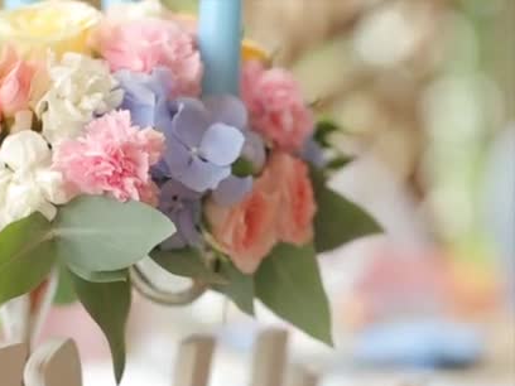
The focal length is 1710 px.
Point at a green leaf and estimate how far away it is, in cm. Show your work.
Pixel: (109, 232)
Edge pixels: (57, 236), (174, 228)
Size in the image = √((174 - 57)² + (236 - 228)²) = 117 px
Actual size ≈ 5.2 cm
Distance from the camera = focal length · actual size / size in the image = 1710 · 5.2 / 117 = 76.0 cm
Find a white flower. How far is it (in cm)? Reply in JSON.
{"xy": [13, 181], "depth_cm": 76.2}
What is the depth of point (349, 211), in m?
0.95
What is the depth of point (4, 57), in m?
0.79
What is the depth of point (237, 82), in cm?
86.3
